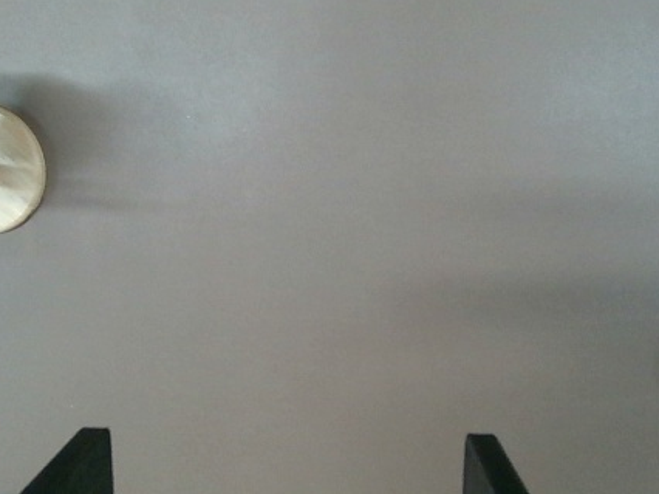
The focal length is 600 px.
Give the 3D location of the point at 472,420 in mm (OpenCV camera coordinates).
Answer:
(149, 181, 628)

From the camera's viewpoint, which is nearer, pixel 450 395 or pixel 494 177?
pixel 494 177

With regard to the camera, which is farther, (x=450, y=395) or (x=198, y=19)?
(x=450, y=395)

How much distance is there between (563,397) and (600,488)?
0.11 meters

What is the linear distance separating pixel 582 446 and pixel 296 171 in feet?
1.36

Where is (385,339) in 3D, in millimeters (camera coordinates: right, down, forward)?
(58, 95, 616)

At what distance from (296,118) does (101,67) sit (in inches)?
7.71

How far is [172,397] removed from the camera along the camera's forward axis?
637 millimetres

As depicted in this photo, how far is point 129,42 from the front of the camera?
0.57 meters

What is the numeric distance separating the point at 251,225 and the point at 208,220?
4.4 centimetres

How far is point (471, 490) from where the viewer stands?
0.14m

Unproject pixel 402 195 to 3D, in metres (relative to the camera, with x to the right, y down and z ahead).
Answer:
(0.072, -0.050, 0.588)

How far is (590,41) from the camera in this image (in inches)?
21.80

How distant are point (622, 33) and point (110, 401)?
0.63 meters

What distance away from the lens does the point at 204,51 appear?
0.57 metres

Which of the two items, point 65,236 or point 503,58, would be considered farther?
point 65,236

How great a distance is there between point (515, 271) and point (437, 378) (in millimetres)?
136

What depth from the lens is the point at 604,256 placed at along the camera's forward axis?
59.0 centimetres

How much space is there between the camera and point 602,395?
0.62 m

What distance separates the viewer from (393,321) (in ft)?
2.00

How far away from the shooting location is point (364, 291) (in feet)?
1.99
